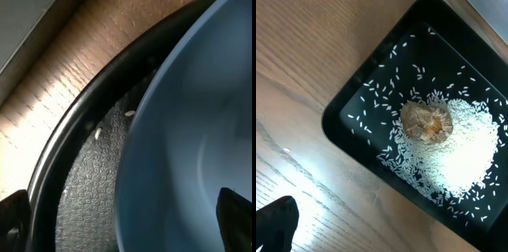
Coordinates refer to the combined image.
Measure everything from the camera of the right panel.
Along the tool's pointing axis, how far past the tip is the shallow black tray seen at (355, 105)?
17.2 cm
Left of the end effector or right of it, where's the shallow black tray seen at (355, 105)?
Left
